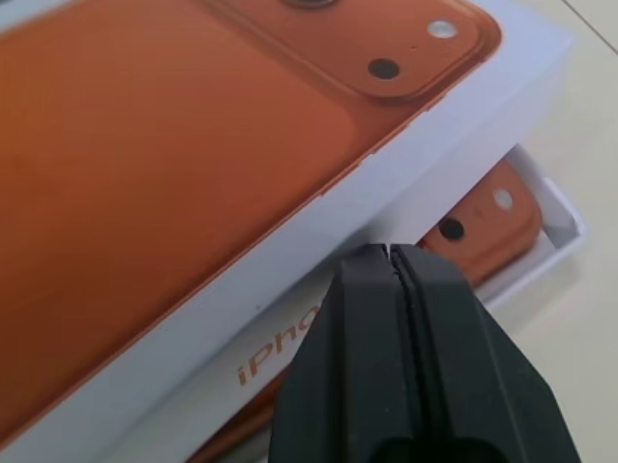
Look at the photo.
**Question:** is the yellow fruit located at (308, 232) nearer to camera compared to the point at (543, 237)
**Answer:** No yellow fruit visible.

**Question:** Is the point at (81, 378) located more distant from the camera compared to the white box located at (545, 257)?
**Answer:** No.

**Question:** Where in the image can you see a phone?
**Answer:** (498, 218)

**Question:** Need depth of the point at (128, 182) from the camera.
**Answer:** About 9.9 cm.

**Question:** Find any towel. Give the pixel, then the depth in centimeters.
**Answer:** Not found.

